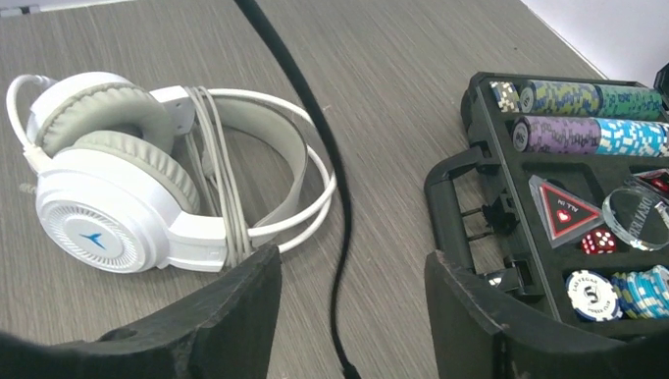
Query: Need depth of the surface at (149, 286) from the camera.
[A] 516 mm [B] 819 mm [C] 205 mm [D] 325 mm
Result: [D] 325 mm
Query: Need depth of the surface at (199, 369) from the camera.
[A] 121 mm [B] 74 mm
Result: [B] 74 mm
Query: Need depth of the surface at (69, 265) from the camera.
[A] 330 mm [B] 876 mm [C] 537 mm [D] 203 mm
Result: [A] 330 mm
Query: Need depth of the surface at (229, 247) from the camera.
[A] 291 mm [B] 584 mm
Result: [A] 291 mm
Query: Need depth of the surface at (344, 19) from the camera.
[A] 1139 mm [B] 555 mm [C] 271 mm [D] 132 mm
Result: [B] 555 mm
